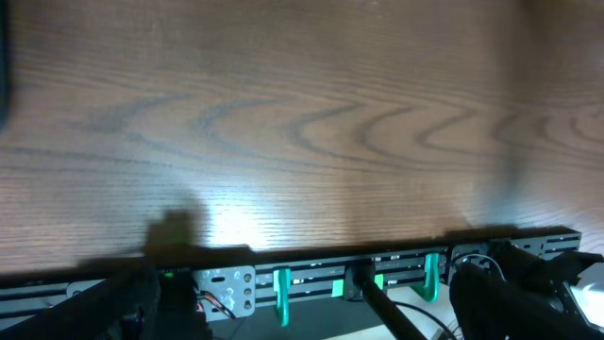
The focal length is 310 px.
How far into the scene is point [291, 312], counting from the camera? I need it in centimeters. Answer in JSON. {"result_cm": 42.7}
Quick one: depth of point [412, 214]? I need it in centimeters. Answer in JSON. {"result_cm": 46.5}
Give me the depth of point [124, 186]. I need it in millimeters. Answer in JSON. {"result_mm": 345}
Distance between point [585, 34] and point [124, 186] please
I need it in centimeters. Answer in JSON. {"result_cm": 72.4}
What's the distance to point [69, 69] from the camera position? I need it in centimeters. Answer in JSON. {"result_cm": 31.0}
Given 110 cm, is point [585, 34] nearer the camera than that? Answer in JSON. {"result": true}
